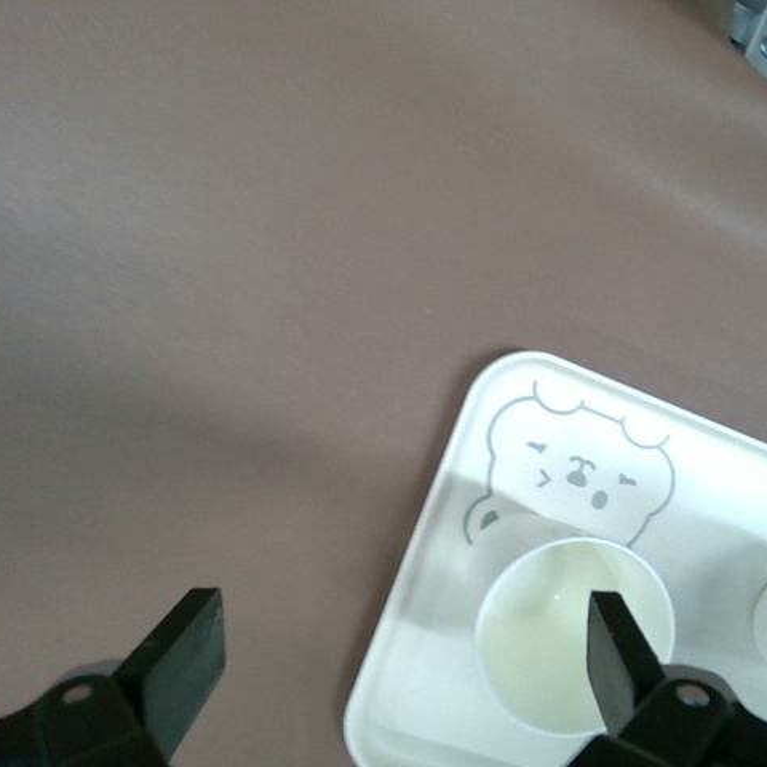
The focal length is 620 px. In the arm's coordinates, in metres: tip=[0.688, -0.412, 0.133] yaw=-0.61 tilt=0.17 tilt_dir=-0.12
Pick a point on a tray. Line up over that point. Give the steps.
Tray: pixel (724, 512)
Where the gripper would land: (381, 518)
Gap right in the picture ~ 0.179 m
Gap up in the picture ~ -0.007 m
Picture right, in the arm's axes = (cos(yaw), sin(yaw)) = (cos(-0.61), sin(-0.61)) = (0.820, -0.573)
Picture up, in the arm's axes = (-sin(yaw), cos(yaw)) = (0.573, 0.820)
Move = gap right * picture right + gap up * picture up = 0.179 * (0.820, -0.573) + (-0.007) * (0.573, 0.820) = (0.143, -0.108) m
Goal = tip + move = (0.688, -0.412) + (0.143, -0.108) = (0.831, -0.520) m
Length of the move = sqrt(0.143**2 + (-0.108)**2) = 0.179 m
Lined up already (within 0.02 m)? 0.179 >= 0.02, so no
